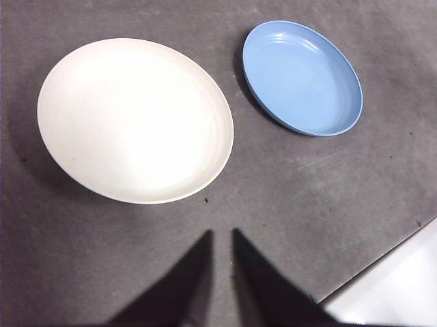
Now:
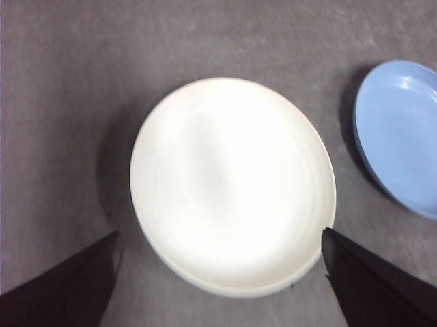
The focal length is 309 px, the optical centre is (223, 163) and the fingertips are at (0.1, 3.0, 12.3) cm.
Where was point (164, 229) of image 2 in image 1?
[80, 164]
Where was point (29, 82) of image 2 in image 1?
out of view
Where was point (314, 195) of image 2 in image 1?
[216, 128]
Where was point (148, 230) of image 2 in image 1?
[64, 165]
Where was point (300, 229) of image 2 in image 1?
[208, 156]
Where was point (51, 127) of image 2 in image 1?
out of view
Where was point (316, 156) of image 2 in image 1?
[214, 98]
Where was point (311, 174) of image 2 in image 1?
[212, 112]
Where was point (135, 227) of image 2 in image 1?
[52, 166]
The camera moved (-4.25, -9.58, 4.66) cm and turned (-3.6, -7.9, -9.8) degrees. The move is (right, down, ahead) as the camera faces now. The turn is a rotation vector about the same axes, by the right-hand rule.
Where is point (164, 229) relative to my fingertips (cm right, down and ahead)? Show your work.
Match in image 1: (80, 164)
Lens distortion: small
Without the rotation = (80, 164) rotated by (3.6, 7.9, 9.8) degrees = (132, 125)
Shift in y = 125 - 229 = -104 px
Pixels from centre = 125 - 163 = -38 px
Depth = (focal length × move down - pixels from centre × move ahead) / shift = (309 × (-9.58) - (-38) × 4.66) / (-104) = (-2960.22 - (-177.08)) / (-104) = -2783.14 / (-104) = 26.8 cm
Right of the camera = (x - centre x) × depth / focal length = (164 - 223) × 26.8 / 309 = -5.1 cm
Down from the camera = (y - centre y) × depth / focal length = (229 - 163) × 26.8 / 309 = 5.7 cm
Offset = (right, down, depth) - fingertips = (-5.1, 5.7, 26.8) - (0.1, 3.0, 12.3) = (-5.2, 2.7, 14.5) cm
Between the fingers? no
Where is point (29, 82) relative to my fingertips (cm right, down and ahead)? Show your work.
Match in image 1: out of view, so can't triangulate
Depth by eye ≈ 28.8 cm
Right of the camera ≈ -17.9 cm
Down from the camera ≈ -7.6 cm
Offset = (right, down, depth) - fingertips = (-17.9, -7.6, 28.8) - (0.1, 3.0, 12.3) = (-18.0, -10.6, 16.5) cm
Between the fingers? no
